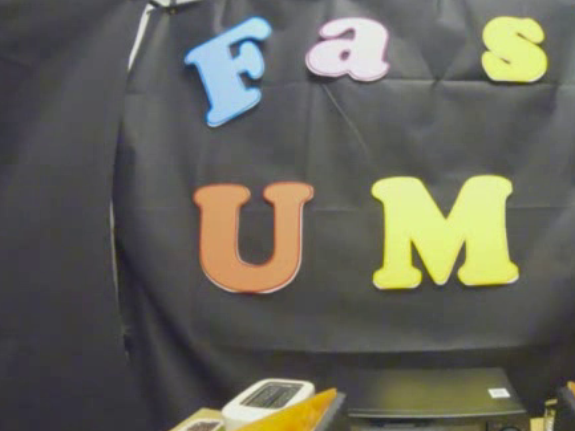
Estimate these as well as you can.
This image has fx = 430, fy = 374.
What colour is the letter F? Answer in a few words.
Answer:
Light blue
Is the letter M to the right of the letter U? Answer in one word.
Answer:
Yes
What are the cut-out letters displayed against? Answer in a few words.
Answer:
A dark fabric-like backdrop
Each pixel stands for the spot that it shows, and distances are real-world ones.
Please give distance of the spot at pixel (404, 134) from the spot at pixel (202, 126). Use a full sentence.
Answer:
distance from the spot at pixel (404, 134) to the spot at pixel (202, 126) is roughly 23 inches
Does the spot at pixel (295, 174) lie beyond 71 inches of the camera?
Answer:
No.
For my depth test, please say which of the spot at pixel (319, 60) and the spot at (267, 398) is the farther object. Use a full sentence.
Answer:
Depth comparison of the spot at pixel (319, 60) and the spot at (267, 398): the farther is the spot at pixel (319, 60).
